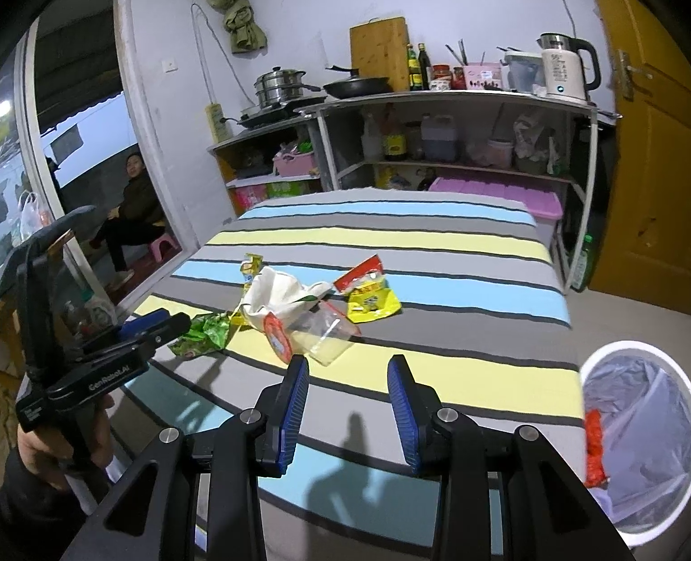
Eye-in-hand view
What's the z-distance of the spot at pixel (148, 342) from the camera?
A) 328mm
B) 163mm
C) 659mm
B)
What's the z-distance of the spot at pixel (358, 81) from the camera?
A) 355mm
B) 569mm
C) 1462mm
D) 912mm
D)
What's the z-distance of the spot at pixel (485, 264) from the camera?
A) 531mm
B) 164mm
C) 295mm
C)
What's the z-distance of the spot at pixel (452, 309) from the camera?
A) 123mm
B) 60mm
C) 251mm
C)
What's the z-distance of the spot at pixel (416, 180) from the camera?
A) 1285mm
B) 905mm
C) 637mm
A)
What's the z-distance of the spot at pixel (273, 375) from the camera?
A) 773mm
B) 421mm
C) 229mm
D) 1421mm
C)
